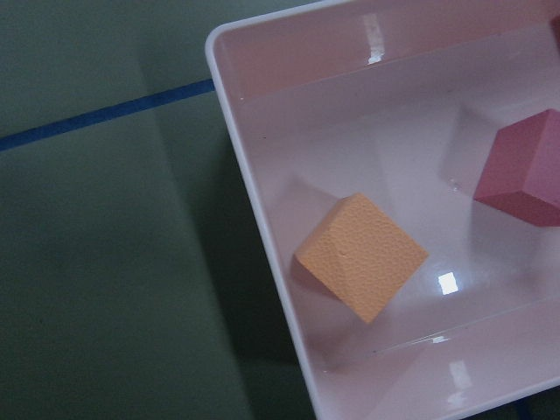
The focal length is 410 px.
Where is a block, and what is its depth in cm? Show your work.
Location: (359, 253)
Edge pixels: (330, 289), (391, 221)
Span in the image = √((391 - 330)² + (289 - 221)²) = 91 px
True span ≈ 6.0 cm
Depth = focal length · true span / span in the image = 410 · 6.0 / 91 = 27.0 cm
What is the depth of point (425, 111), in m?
0.32
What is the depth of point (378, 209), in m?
0.27
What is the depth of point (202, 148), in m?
0.32
